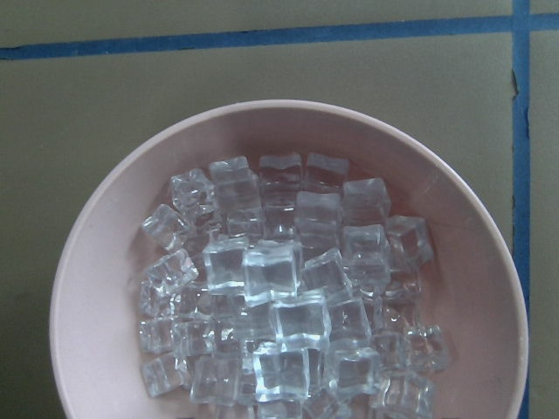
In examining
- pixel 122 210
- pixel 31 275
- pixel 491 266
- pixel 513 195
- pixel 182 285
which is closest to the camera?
pixel 491 266

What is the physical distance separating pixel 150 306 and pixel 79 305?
0.137 ft

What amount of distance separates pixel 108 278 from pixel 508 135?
24.8 cm

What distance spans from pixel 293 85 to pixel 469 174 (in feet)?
0.410

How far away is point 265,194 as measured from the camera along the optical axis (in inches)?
8.50

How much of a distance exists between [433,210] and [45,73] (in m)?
0.270

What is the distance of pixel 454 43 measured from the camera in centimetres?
25.2

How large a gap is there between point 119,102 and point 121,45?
0.126 feet

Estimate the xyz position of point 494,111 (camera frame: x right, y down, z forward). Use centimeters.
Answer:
(13.3, -6.0, 25.1)

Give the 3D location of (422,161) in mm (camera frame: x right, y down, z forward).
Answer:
(58, -19, 166)

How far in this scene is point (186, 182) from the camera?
0.211 meters

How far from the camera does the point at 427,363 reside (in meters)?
0.209

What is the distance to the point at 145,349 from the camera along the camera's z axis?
0.228m

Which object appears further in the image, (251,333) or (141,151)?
(251,333)

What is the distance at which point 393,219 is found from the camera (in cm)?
21.0

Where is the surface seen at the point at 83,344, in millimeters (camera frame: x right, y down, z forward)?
(-95, 66, 195)

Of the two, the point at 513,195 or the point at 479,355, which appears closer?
the point at 479,355

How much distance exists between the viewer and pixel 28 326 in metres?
0.288

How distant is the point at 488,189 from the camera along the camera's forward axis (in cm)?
25.2

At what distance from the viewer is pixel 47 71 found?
0.920ft

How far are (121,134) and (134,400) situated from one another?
16.7 cm

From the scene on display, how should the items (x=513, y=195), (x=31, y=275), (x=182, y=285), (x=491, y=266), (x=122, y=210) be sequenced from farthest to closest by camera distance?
1. (x=31, y=275)
2. (x=513, y=195)
3. (x=182, y=285)
4. (x=122, y=210)
5. (x=491, y=266)

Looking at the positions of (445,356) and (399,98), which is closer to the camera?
(445,356)
